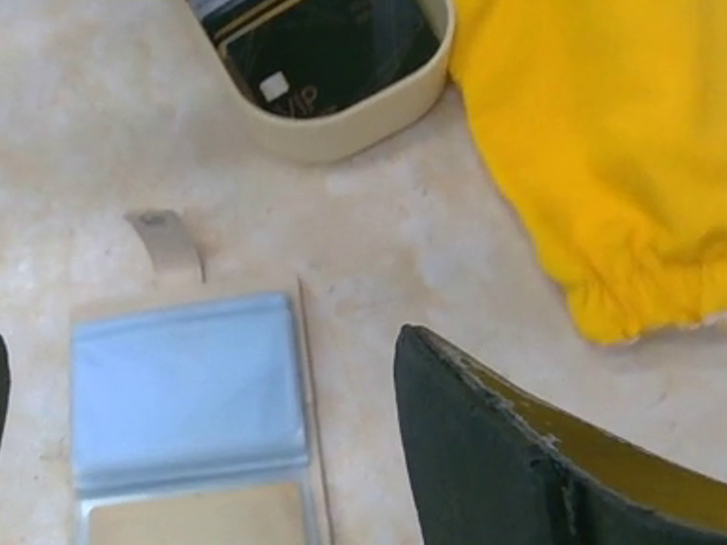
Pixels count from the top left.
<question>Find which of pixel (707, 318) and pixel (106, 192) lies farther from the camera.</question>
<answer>Pixel (106, 192)</answer>
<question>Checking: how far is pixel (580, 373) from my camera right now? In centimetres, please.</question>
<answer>34cm</answer>
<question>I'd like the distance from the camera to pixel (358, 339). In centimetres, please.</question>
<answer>35cm</answer>
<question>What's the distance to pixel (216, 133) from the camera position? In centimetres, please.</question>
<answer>38cm</answer>
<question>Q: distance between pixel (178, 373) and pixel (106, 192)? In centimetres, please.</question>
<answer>10cm</answer>
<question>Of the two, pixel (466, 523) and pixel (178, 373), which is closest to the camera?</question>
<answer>Pixel (466, 523)</answer>
